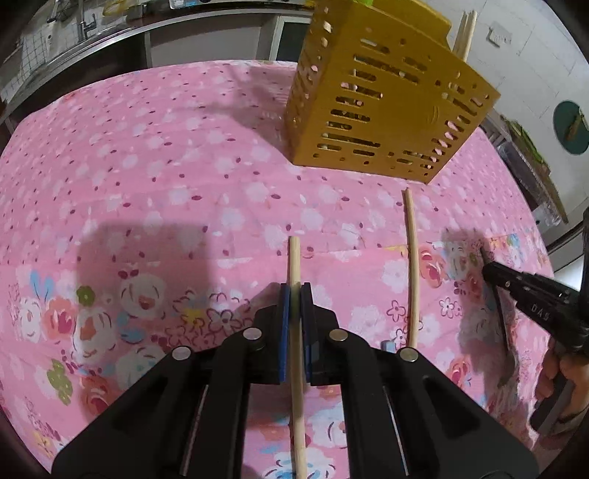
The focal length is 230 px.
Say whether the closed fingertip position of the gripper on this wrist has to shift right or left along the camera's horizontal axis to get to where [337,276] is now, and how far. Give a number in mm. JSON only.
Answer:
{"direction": "right", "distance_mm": 27}

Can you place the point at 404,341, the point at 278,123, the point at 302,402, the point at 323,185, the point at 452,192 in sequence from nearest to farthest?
the point at 302,402, the point at 404,341, the point at 323,185, the point at 278,123, the point at 452,192

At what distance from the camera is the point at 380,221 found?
167 millimetres

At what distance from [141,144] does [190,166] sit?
59mm

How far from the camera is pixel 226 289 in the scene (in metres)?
0.12

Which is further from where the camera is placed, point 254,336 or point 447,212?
point 447,212

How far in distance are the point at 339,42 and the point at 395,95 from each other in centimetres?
5.4

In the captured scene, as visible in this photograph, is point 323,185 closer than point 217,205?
No

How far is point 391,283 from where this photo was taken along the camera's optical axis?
0.14 metres

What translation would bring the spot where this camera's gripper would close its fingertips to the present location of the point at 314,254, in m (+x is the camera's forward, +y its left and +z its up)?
(0.012, -0.013, 0.023)

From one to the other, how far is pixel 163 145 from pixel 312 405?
21.0cm

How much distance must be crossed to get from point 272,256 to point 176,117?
0.16 m

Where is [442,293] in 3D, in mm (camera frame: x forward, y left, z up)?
(152, -120, -47)

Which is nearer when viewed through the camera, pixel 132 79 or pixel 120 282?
pixel 120 282

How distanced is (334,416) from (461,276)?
0.16 meters

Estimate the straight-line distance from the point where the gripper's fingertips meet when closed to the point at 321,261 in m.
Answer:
0.03

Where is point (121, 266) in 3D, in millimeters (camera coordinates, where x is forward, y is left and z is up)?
(107, 104, -19)

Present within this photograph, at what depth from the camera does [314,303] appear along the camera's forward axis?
128 millimetres

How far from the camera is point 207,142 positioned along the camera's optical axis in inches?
6.43

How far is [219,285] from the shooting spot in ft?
0.39

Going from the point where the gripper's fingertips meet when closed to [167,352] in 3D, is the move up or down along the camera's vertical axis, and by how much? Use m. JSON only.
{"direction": "down", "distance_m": 0.027}

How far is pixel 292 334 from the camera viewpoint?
0.377 feet

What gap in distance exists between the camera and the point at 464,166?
26.0cm

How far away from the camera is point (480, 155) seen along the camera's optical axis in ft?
1.04

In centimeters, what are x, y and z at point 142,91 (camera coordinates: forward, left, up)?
(18.3, 17.9, 16.9)

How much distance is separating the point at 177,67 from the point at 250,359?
0.34m

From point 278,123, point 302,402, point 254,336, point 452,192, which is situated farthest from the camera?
point 452,192
